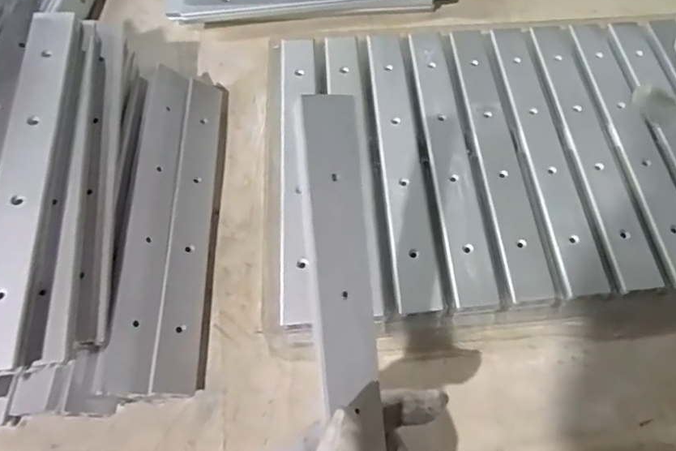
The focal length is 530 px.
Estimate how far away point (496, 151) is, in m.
0.433
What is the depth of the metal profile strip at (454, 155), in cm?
43.3
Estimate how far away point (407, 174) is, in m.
0.425
